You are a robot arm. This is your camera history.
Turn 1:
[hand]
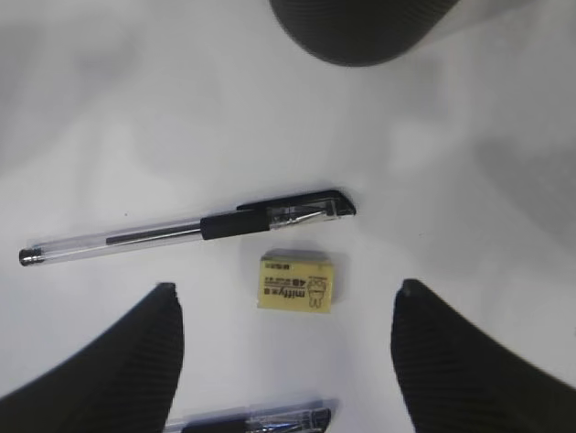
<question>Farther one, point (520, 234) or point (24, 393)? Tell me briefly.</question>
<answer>Point (520, 234) is the more distant one.</answer>
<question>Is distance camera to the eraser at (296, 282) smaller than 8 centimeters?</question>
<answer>no</answer>
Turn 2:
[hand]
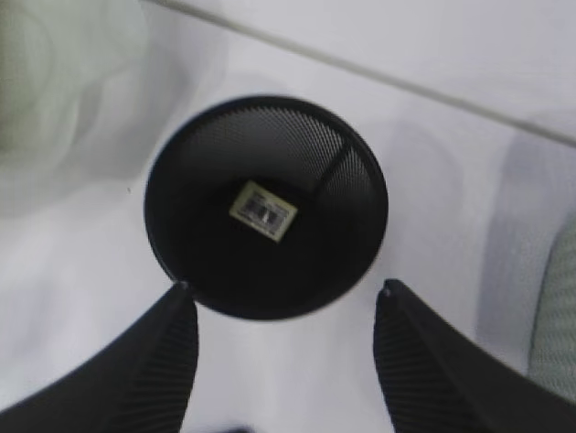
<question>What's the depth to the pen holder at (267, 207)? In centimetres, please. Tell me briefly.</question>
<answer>Depth: 24.4 centimeters.</answer>
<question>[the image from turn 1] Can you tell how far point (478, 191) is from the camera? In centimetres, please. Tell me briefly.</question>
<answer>Close to 19.7 centimeters.</answer>
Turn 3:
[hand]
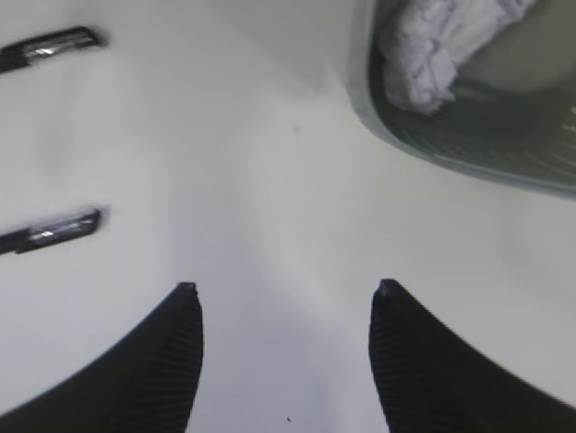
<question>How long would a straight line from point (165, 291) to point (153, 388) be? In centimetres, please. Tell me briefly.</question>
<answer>They're about 19.1 centimeters apart.</answer>
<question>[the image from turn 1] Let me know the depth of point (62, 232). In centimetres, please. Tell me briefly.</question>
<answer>Point (62, 232) sits about 21.0 centimeters away.</answer>
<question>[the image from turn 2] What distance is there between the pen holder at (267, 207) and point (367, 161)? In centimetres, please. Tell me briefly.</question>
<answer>That's roughly 9.3 centimeters.</answer>
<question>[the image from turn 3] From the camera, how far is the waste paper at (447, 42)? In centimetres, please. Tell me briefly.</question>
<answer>Approximately 21.2 centimeters.</answer>
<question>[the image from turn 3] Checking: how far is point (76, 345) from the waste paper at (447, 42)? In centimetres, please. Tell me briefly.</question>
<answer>26.2 centimeters or so.</answer>
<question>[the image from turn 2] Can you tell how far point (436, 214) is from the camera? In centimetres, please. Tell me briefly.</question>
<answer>Close to 26.4 centimeters.</answer>
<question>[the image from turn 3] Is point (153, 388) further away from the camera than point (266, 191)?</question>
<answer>no</answer>
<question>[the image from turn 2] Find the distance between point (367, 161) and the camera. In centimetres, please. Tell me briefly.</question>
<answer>It's roughly 16.1 centimeters from the lens.</answer>
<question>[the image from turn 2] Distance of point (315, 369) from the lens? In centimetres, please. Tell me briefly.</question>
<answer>23.8 centimeters.</answer>
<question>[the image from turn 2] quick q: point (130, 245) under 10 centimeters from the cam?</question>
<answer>no</answer>
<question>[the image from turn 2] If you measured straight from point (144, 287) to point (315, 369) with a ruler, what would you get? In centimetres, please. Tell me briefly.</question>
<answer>Straight line: 10.0 centimeters.</answer>
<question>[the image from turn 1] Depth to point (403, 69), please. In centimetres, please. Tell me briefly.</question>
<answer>Its depth is about 19.4 centimeters.</answer>
